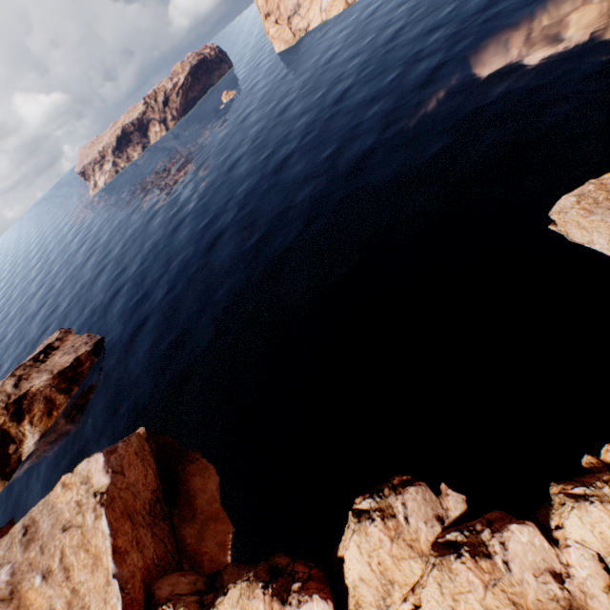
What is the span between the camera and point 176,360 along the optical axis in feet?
137

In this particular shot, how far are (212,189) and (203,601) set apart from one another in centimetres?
7166

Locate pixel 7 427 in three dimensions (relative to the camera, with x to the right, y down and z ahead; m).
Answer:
(-45.84, 18.85, 46.94)

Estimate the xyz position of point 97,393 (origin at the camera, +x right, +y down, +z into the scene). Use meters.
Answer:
(-32.31, 13.74, 47.53)

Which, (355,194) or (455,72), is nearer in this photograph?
(355,194)

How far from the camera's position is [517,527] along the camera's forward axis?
1517 cm

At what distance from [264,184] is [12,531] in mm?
56382

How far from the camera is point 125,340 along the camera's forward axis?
172ft

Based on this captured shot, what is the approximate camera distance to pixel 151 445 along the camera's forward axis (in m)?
31.3

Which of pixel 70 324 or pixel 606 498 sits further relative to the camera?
pixel 70 324

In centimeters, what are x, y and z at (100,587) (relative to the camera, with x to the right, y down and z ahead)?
(-1424, 1969, 2125)

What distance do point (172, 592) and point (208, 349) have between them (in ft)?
76.8

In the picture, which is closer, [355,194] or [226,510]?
[226,510]

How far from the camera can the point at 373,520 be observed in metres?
18.7

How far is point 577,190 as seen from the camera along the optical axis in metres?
24.1

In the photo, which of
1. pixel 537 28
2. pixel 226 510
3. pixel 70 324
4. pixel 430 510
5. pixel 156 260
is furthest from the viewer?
pixel 70 324

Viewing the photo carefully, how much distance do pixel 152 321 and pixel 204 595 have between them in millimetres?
39535

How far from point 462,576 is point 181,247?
62920 millimetres

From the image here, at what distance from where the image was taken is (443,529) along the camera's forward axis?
713 inches

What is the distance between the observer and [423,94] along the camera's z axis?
47.0 meters

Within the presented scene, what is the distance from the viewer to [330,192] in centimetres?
4531

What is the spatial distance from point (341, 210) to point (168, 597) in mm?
41245

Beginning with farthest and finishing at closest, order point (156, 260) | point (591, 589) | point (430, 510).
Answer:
point (156, 260), point (430, 510), point (591, 589)
